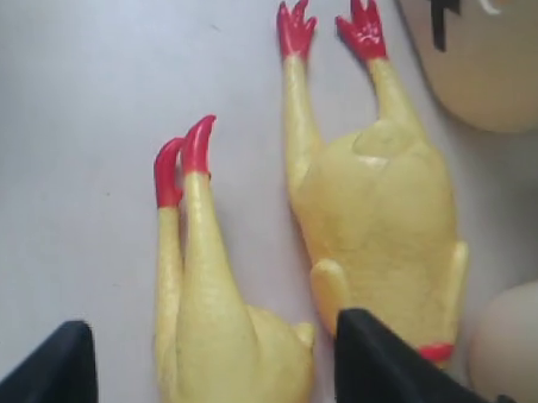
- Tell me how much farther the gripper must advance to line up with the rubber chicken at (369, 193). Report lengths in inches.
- The rubber chicken at (369, 193) is 6.7 in ahead.
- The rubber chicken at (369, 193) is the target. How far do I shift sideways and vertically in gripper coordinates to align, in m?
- The gripper should go 0.079 m right and 0.024 m down.
